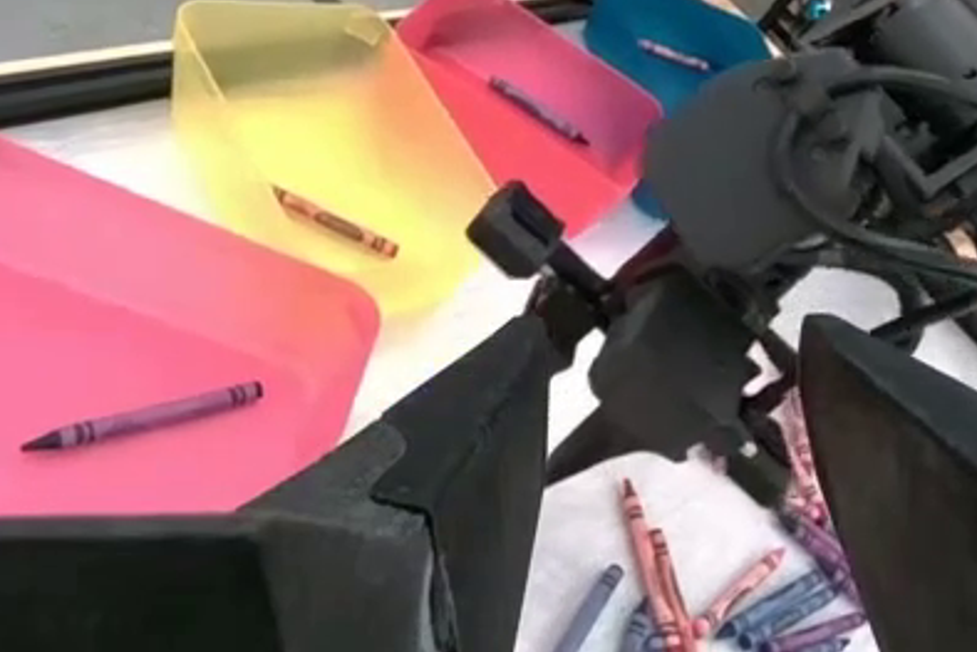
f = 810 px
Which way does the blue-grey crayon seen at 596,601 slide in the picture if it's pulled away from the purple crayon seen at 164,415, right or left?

right

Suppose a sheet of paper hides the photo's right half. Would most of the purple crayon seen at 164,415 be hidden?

no

